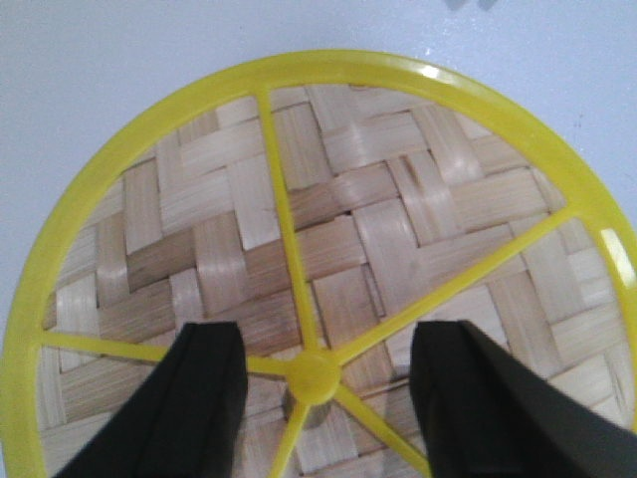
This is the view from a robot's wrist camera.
Next: the spot at pixel (235, 348) or the spot at pixel (337, 383), which is closer to the camera?
The spot at pixel (235, 348), by the look of it.
Now find how far the spot at pixel (235, 348) is from the spot at pixel (611, 85). Use cm.
Somewhere around 31.6cm.
Estimate depth: the spot at pixel (95, 237). Use cm.
Estimated at 16.7cm.
Which is more close to camera, the spot at pixel (31, 235) or the spot at pixel (616, 314)?
The spot at pixel (616, 314), it seems.
distance from the spot at pixel (31, 235) to the spot at pixel (616, 314)? Use cm.
About 31.9cm.
